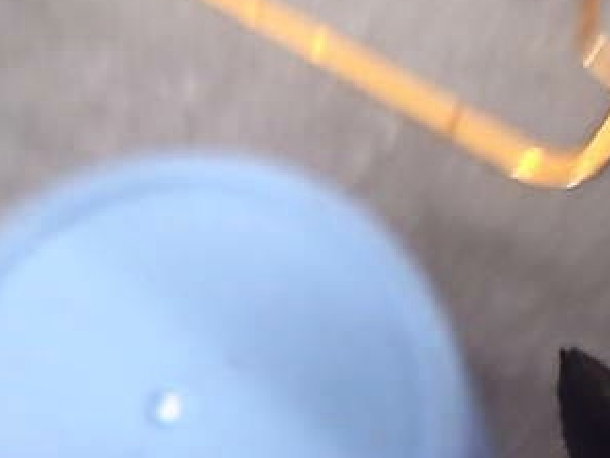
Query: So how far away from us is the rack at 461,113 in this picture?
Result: About 22.3 cm.
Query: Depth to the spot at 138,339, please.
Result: About 9.4 cm.
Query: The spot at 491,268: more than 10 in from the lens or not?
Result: No.
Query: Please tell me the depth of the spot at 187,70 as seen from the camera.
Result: About 23.7 cm.
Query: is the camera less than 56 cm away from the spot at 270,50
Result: Yes.
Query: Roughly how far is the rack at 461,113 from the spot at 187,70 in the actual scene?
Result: About 7.1 cm.
